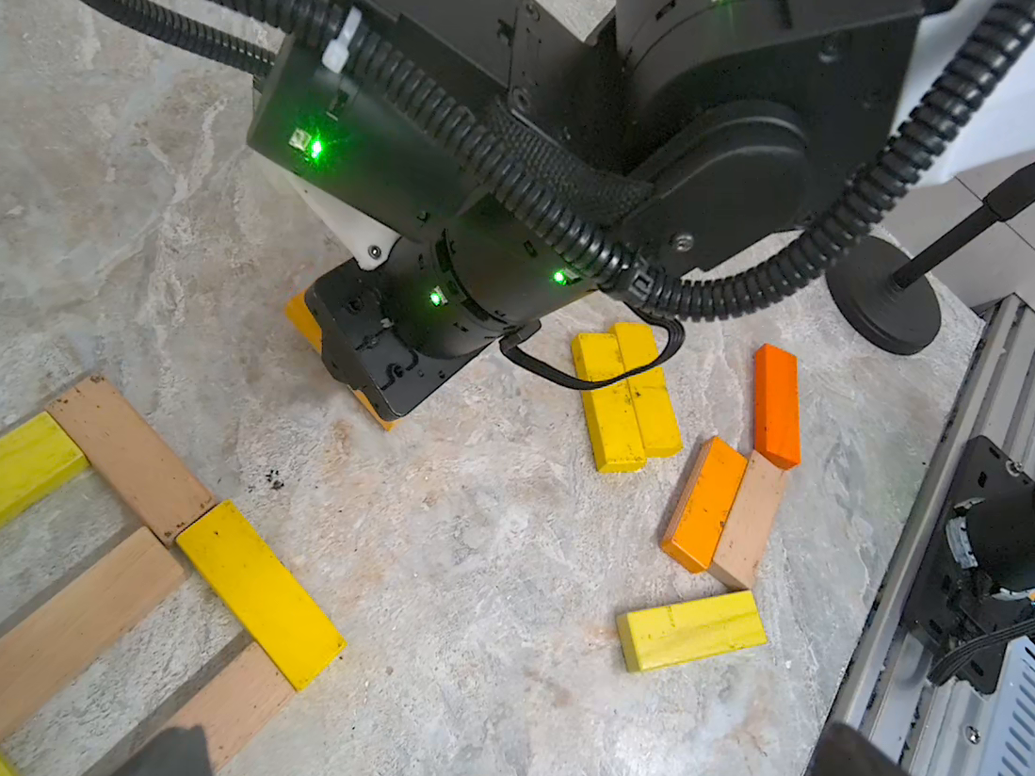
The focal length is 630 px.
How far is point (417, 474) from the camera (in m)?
0.36
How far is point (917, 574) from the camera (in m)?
0.45
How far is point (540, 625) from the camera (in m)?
0.35
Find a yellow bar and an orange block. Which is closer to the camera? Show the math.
Yellow bar: pixel (292, 628), depth ≈ 29.5 cm
Orange block: pixel (775, 365), depth ≈ 47.8 cm
Comparison: 29.5 < 47.8
Answer: yellow bar
